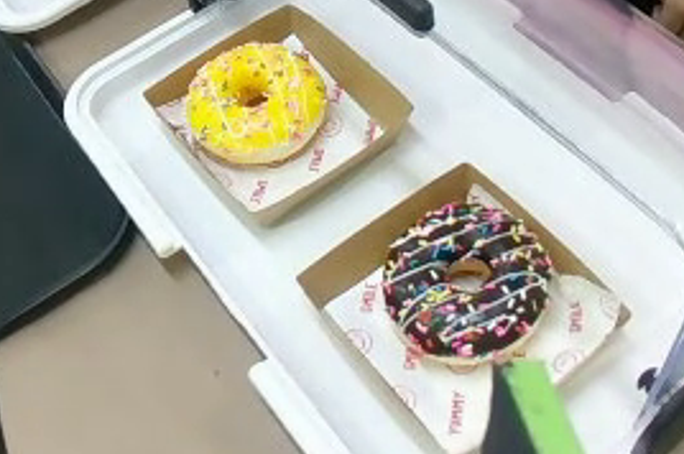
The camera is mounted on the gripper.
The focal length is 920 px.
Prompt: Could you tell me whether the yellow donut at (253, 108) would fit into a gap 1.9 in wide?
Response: No

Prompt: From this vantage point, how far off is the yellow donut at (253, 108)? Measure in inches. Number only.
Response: 24

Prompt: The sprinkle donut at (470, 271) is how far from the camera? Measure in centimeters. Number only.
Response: 48

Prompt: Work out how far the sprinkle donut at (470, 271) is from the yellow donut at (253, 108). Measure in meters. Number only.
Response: 0.20

